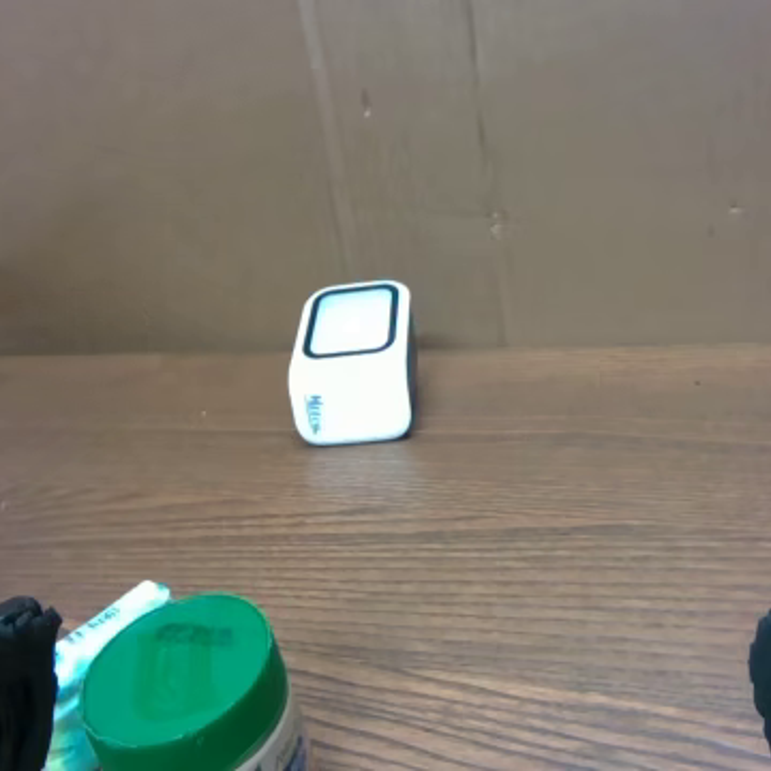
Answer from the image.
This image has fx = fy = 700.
Operator: Is the green-lidded jar left or right of the gripper, and by how much?
A. 8cm left B. 8cm right
Robot: A
Operator: How far must you still advance to be level with the green-lidded jar?
A. 5cm B. 8cm C. 20cm D. 13cm
Robot: B
Operator: in gripper frame, up/down to the green-lidded jar?
A. 11cm down B. 11cm up
Robot: A
